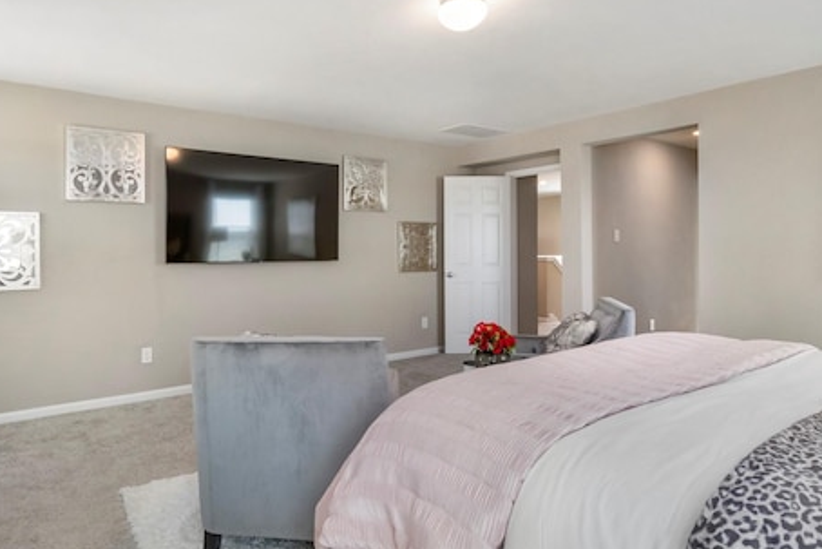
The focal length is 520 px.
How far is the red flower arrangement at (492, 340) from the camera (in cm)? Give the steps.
Edge pixels: (468, 339), (516, 339)
Actual span ≈ 30.3 cm
Apparent span = 516 - 468 = 48 px
Distance = focal length * actual span / apparent span = 520 * 30.3 / 48 = 328.2 cm
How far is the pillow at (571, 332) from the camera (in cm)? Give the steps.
Edge pixels: (546, 337), (597, 324)
Actual span ≈ 33.2 cm
Apparent span = sqrt((597 - 546)^2 + (337 - 324)^2) = 53 px
Distance = focal length * actual span / apparent span = 520 * 33.2 / 53 = 325.7 cm
